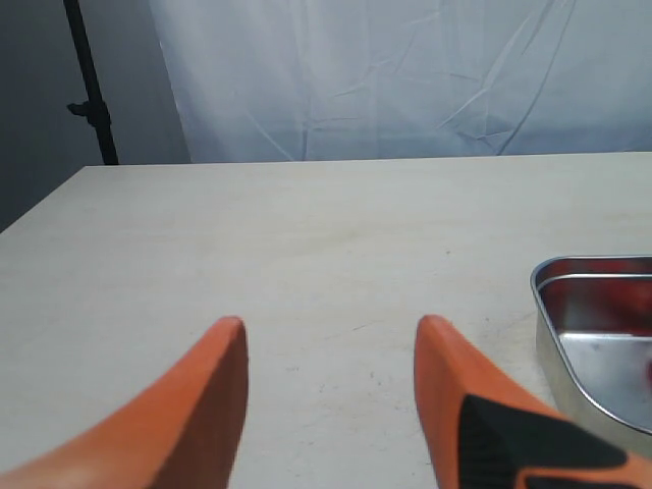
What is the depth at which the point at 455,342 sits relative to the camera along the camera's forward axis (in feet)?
0.329

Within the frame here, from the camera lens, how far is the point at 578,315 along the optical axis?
0.375 meters

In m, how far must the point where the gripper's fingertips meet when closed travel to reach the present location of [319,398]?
0.241

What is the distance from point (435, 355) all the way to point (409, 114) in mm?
652

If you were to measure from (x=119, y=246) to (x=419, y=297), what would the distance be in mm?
313

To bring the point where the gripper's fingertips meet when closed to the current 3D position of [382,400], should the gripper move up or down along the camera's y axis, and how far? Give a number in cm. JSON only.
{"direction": "down", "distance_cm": 8.9}

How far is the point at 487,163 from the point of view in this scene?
2.152 feet

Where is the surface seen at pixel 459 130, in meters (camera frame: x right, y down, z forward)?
(0.195, -0.131, 0.723)

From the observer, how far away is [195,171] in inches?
27.04

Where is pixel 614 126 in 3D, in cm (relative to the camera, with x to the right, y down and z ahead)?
(40.0, -13.1, 69.8)

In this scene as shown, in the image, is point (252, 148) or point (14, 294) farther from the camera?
point (252, 148)

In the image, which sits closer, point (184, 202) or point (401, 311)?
point (401, 311)

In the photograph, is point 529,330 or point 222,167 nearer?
point 529,330

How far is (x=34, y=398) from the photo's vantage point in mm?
355

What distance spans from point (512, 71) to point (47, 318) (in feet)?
2.016

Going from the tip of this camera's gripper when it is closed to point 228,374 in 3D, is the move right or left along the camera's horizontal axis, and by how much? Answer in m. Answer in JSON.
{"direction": "left", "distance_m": 0.021}

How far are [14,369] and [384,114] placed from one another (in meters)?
0.538

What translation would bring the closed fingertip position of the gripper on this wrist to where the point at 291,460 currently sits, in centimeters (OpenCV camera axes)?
(-2.1, 11.3, 18.6)

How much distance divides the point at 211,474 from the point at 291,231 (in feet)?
1.465

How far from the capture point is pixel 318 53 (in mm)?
691

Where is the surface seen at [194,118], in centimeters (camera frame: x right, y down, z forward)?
(-19.8, -15.8, 76.6)

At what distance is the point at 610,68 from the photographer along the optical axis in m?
0.660

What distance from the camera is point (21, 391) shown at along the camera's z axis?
361 millimetres

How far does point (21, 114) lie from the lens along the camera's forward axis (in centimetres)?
80.7

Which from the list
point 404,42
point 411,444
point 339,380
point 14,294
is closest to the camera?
point 411,444

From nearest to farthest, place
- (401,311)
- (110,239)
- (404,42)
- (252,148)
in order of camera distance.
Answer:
(401,311) → (110,239) → (404,42) → (252,148)

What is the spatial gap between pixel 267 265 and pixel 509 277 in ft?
0.730
